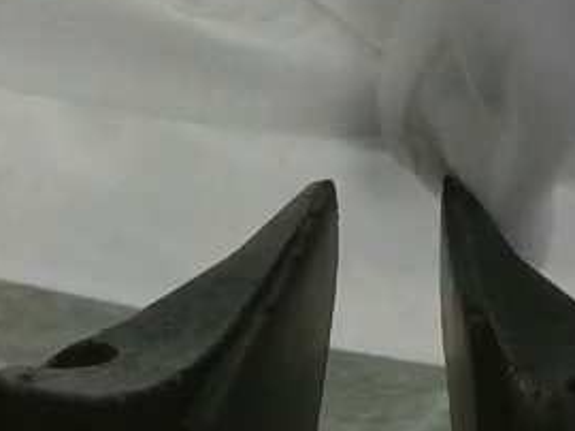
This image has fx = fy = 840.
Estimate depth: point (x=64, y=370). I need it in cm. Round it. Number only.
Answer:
8
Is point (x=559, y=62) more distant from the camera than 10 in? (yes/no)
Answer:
no
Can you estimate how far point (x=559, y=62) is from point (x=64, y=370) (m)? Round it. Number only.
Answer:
0.09
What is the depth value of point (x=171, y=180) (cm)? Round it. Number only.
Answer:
17
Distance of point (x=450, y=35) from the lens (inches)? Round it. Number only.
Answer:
5
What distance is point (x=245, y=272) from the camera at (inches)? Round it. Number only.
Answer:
4
